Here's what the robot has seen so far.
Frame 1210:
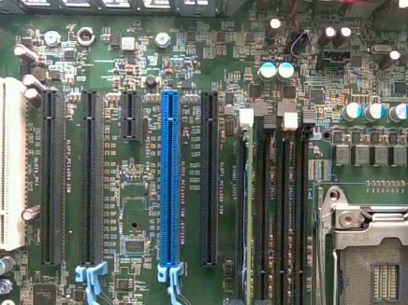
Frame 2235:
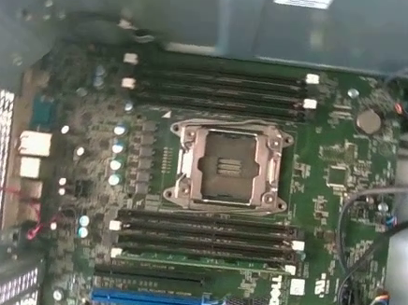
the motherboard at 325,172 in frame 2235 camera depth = 310mm.
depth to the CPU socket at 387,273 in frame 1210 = 190mm.
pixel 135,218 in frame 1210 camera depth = 200mm.
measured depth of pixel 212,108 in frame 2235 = 315mm.
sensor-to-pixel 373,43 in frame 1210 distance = 201mm.
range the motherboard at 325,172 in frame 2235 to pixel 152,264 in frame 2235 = 167mm.
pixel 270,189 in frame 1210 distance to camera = 195mm.
